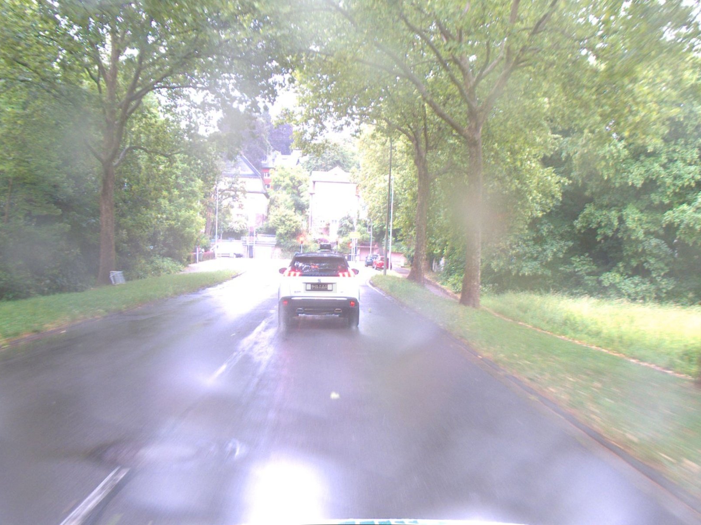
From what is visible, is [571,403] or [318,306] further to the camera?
[318,306]

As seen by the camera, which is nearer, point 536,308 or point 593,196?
point 536,308

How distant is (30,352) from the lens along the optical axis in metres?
12.2

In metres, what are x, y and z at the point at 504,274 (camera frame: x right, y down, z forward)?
(11.31, 0.89, 52.04)

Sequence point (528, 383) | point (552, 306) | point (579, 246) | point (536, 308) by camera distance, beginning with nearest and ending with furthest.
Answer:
point (528, 383) < point (552, 306) < point (536, 308) < point (579, 246)

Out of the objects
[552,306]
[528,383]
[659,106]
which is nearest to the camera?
[528,383]

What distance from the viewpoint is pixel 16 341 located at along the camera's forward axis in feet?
38.5

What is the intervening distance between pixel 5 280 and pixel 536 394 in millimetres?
29327

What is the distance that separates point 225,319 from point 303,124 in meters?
25.9

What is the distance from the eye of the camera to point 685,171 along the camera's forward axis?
40.8 meters

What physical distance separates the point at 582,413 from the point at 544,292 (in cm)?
4101

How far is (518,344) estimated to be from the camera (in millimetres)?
11355

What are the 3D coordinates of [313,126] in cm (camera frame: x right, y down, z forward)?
(-204, -718, 3913)

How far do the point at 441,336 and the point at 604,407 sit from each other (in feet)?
22.6

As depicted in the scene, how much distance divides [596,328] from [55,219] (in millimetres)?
28431

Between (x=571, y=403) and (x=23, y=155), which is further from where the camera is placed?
(x=23, y=155)

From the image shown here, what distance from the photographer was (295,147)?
40.8 meters

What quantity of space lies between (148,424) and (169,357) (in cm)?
387

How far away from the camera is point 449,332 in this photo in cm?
1451

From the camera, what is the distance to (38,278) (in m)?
33.0

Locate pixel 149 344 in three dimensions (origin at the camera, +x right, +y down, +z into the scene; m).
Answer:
(-3.30, 1.29, 11.67)

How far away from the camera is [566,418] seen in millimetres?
6765

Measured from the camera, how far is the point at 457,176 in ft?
132
